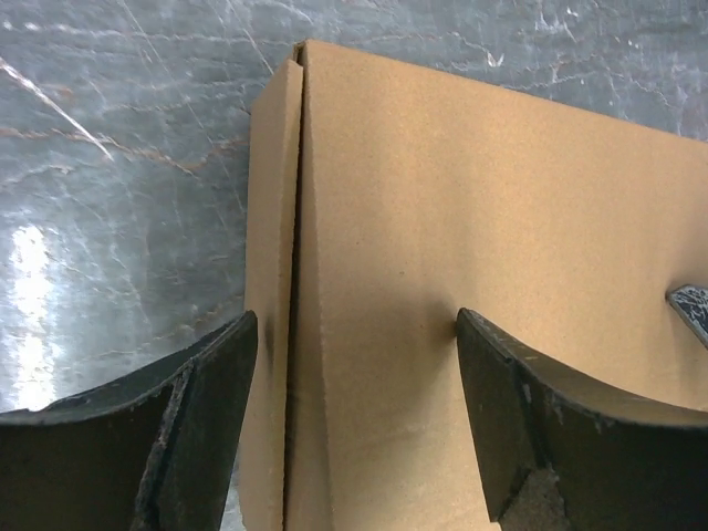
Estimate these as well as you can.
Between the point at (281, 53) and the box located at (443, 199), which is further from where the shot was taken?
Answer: point at (281, 53)
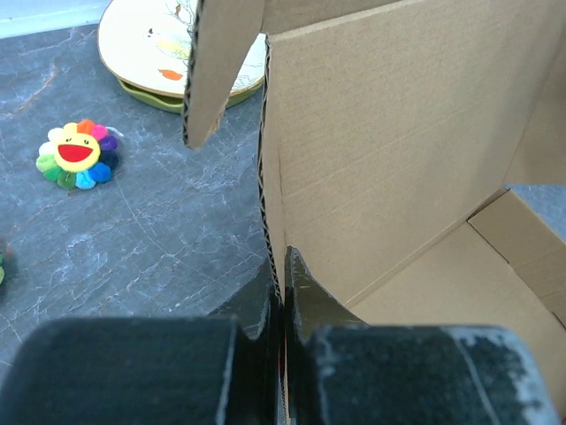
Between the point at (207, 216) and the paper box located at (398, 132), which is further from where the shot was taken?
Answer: point at (207, 216)
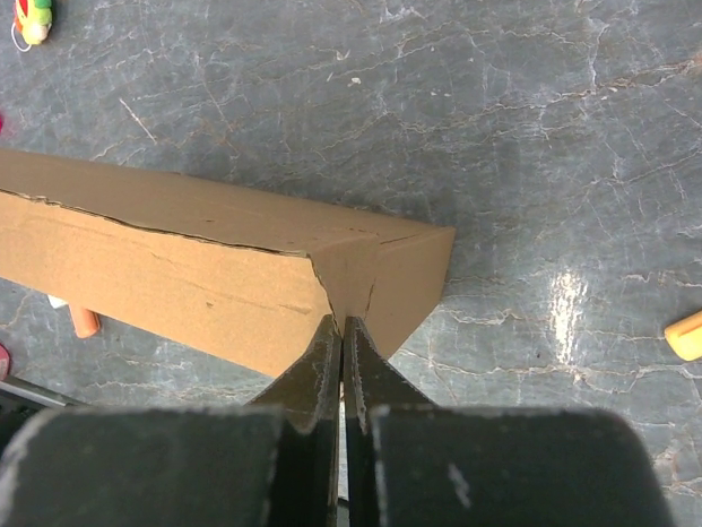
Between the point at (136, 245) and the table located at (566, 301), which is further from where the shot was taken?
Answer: table located at (566, 301)
